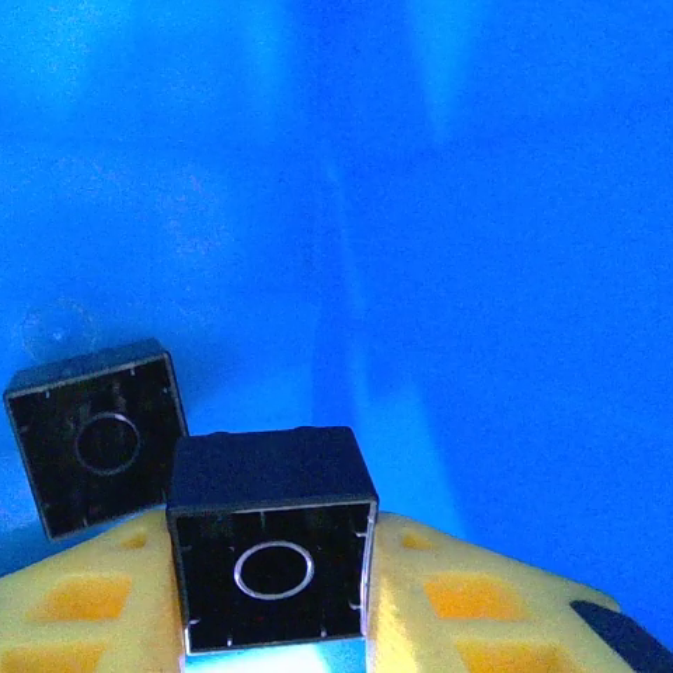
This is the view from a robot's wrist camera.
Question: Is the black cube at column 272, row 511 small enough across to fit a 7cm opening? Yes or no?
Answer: Yes.

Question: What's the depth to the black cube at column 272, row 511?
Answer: ~8.1cm.

